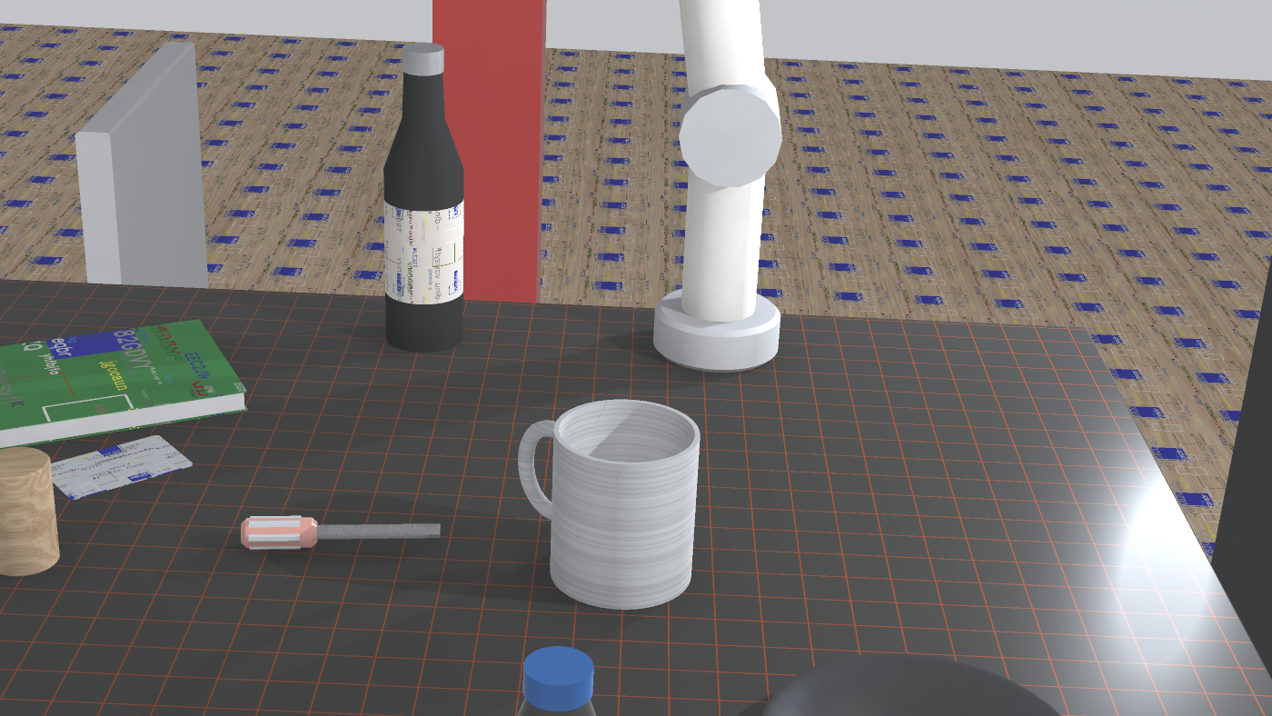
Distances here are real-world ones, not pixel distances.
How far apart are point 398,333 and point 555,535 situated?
363 mm

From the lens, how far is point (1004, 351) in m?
1.463

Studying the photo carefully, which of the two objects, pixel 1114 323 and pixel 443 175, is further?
pixel 1114 323

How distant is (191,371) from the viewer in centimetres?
132.8

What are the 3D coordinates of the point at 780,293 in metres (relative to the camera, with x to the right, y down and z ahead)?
(0.311, -0.138, 3.970)

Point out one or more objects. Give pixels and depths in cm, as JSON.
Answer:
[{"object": "screwdriver", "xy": [311, 532], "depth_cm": 112.7}, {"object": "bottle", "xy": [423, 214], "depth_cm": 136.7}]

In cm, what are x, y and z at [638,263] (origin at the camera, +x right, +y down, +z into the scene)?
(0.5, -21.2, 410.2)

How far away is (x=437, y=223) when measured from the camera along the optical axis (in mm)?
1372

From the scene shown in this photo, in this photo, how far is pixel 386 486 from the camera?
1.214 m

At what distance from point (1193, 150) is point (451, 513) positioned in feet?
14.001

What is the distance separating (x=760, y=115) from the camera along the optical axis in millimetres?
1323

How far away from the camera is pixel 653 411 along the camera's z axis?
1124 millimetres

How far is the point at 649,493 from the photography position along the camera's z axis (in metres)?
1.059

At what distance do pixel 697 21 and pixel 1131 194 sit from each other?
3.590 metres

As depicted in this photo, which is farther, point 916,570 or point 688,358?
point 688,358

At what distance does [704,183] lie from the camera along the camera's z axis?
1.364 metres

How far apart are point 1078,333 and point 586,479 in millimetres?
596

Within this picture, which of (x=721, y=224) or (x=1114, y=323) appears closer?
(x=721, y=224)
